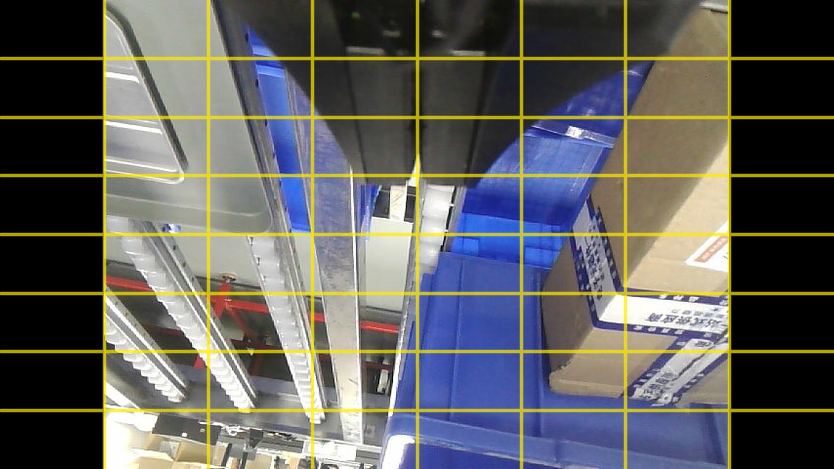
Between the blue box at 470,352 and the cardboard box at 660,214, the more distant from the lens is the blue box.
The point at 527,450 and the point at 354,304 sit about 26.0 cm from each other.
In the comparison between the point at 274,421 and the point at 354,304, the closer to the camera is the point at 354,304.
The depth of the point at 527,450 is 31.0 cm.
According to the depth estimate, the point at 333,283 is 50.4 cm from the camera.
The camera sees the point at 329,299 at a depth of 50.9 cm.
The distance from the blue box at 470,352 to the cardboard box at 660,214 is 19.2 cm.
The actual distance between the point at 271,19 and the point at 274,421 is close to 103.3 cm.
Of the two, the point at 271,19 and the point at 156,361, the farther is the point at 156,361.
